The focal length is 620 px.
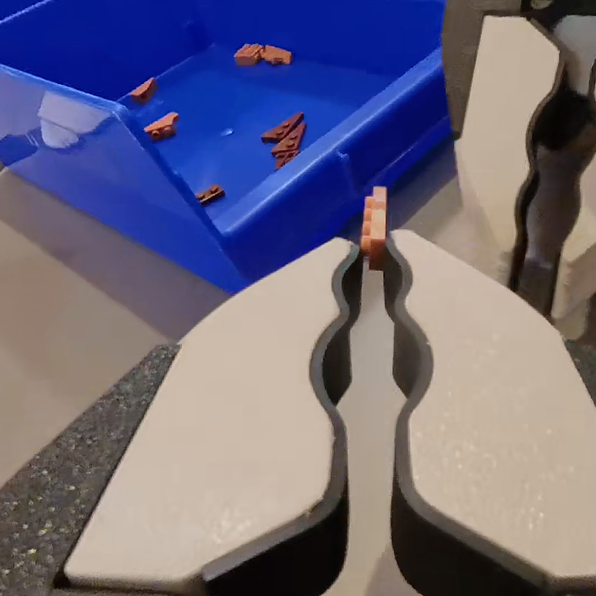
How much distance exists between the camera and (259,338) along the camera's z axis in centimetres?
9.8

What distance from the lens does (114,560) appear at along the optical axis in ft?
0.224

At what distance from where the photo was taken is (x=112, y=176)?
261 millimetres

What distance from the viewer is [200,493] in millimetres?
74

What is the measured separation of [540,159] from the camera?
28.5 centimetres

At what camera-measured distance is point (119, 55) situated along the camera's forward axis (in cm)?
46.3

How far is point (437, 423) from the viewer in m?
0.080

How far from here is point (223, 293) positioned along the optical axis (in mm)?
285
